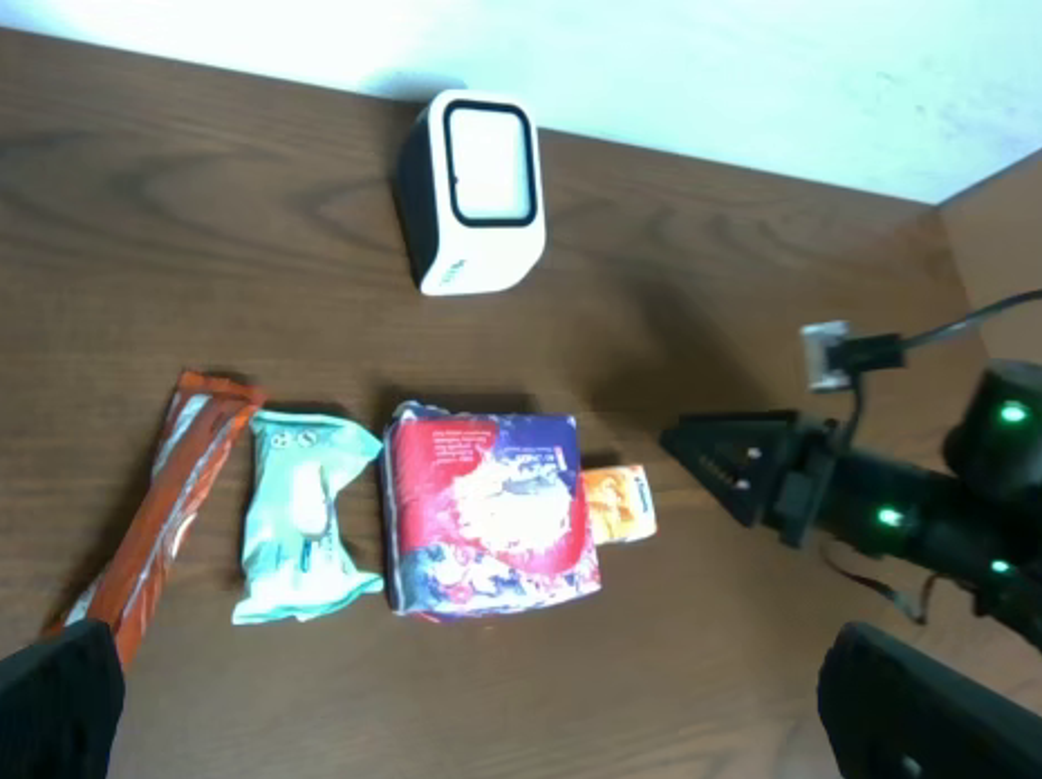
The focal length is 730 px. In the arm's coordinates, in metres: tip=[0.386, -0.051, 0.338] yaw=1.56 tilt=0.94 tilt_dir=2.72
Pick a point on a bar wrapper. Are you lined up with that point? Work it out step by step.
Bar wrapper: pixel (491, 547)
Spot straight below the gripper: (144, 680)
Gap right in the picture: about 0.172 m
Gap up in the picture: about 0.076 m
Picture right, in the arm's axes = (cos(yaw), sin(yaw)) = (cos(1.56), sin(1.56)) = (0.011, 1.000)
Picture up, in the arm's axes = (-sin(yaw), cos(yaw)) = (-1.000, 0.011)
Move = gap right * picture right + gap up * picture up = 0.172 * (0.011, 1.000) + 0.076 * (-1.000, 0.011) = (-0.074, 0.173) m
Target = tip + move = (0.386, -0.051) + (-0.074, 0.173) = (0.312, 0.122) m
Distance to move = sqrt((-0.074)^2 + 0.173^2) = 0.188 m
Lined up (within 0.02 m)? 0.188 >= 0.02, so no
